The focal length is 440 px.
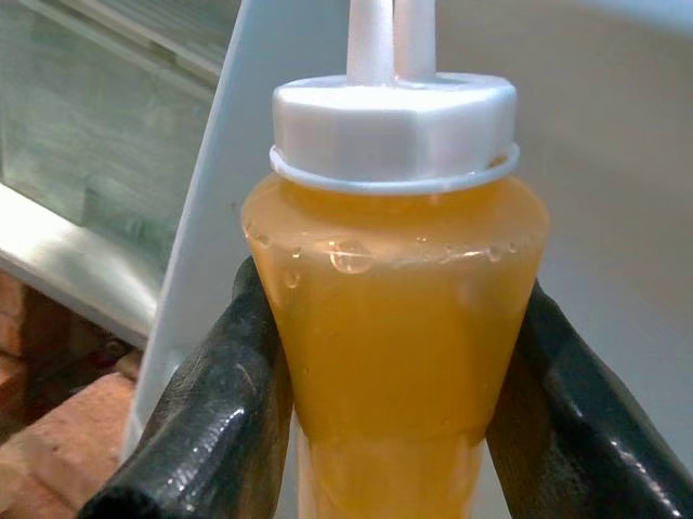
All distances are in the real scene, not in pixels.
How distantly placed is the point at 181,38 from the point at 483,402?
1.438ft

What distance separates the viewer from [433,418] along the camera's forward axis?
6.6 cm

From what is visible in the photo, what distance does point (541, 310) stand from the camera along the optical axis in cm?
6.7

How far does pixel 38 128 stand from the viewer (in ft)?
1.534

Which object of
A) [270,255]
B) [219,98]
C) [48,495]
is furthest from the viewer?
[48,495]

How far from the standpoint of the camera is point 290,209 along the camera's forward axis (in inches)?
2.45

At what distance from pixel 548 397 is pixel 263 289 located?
0.044 meters

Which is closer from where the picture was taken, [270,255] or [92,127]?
[270,255]

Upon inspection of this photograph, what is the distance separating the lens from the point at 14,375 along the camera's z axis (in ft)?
1.725

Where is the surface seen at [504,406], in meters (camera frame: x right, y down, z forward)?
(0.025, 0.025, 0.069)

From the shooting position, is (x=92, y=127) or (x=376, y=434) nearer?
(x=376, y=434)

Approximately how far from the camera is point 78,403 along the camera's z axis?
1.304 feet

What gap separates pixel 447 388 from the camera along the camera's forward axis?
6.4 centimetres

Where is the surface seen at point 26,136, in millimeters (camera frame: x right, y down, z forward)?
(-349, -126, 476)

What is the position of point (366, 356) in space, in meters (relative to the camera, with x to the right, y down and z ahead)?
(0.003, 0.014, 0.060)

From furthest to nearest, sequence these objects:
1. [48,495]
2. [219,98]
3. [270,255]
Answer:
[48,495] → [219,98] → [270,255]

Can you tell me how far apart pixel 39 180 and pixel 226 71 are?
1.479 feet

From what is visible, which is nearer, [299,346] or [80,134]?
[299,346]

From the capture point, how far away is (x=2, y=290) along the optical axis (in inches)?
18.95

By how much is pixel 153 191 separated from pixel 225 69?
342 millimetres

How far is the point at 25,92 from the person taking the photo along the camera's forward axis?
452 millimetres

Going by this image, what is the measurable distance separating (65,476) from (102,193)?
283 mm

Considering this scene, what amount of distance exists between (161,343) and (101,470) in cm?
21.6
